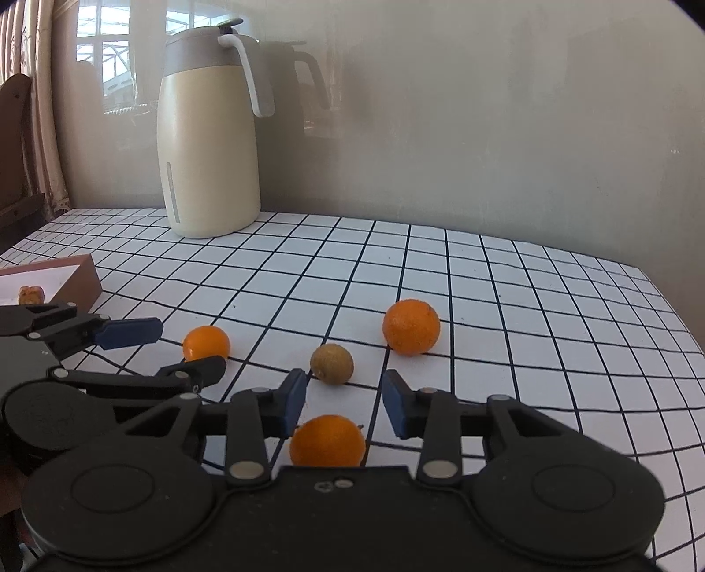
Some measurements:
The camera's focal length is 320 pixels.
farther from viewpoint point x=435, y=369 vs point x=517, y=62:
point x=517, y=62
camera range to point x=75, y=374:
10.5 cm
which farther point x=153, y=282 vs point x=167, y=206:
point x=167, y=206
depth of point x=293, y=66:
36.7 cm
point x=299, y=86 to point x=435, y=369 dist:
39.9 cm
